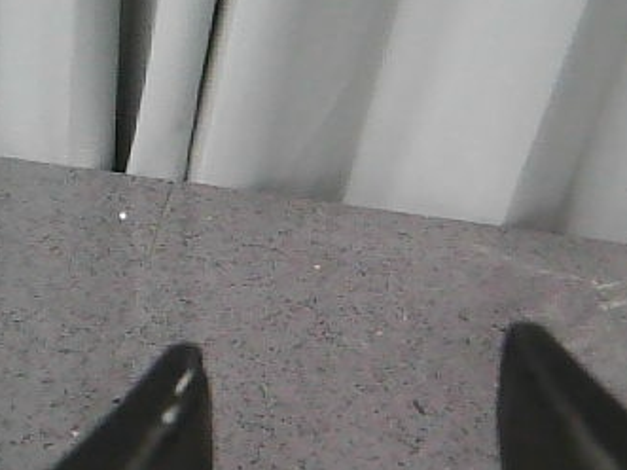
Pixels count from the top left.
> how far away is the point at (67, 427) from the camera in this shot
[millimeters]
Approximately 477 millimetres.
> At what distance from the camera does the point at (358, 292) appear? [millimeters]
Approximately 596 millimetres.
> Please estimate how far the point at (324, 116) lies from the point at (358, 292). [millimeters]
Approximately 142 millimetres.
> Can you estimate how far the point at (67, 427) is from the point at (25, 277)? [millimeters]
Approximately 118 millimetres.
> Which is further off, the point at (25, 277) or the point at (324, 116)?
The point at (324, 116).
